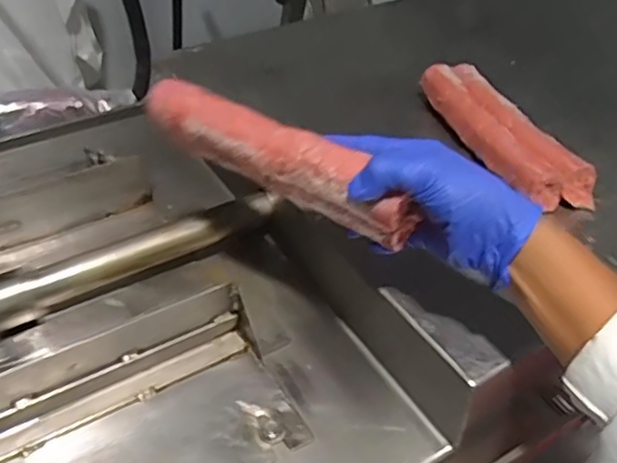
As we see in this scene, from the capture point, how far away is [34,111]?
100.1 centimetres

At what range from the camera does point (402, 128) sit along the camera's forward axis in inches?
28.49

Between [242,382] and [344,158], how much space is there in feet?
0.71

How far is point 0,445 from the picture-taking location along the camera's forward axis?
477mm

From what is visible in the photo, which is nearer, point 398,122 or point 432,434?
point 432,434

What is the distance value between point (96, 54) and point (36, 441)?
1538 mm

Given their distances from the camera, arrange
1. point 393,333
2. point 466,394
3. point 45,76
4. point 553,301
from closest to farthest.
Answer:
point 553,301 < point 466,394 < point 393,333 < point 45,76

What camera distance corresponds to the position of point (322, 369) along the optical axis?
0.55 m

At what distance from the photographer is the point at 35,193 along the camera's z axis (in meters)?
0.64

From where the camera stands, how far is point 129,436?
1.605 feet

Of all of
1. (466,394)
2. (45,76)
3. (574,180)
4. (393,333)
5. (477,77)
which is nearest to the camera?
(466,394)

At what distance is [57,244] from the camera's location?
2.235ft

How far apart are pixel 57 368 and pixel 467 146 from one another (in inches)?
17.31

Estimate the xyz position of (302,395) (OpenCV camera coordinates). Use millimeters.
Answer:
(-5, 137, 526)

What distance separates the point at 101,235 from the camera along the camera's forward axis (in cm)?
68.0

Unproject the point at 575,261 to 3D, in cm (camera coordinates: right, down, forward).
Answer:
(16.3, 1.8, 38.5)

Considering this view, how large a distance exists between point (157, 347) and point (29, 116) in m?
0.63

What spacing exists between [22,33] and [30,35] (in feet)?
0.06

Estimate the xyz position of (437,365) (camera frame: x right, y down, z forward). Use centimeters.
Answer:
(9.6, 10.0, 47.0)

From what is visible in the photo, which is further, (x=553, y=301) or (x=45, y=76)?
(x=45, y=76)

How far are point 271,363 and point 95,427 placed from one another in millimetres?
150

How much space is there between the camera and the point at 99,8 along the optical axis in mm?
2068

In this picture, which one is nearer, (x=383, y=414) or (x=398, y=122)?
(x=383, y=414)
